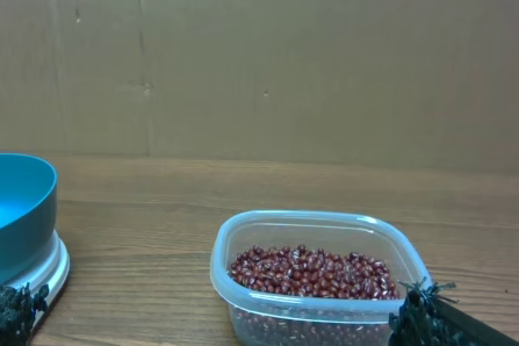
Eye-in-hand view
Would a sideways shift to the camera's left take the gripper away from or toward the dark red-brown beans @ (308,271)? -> Away from
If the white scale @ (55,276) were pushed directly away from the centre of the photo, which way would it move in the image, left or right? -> Left
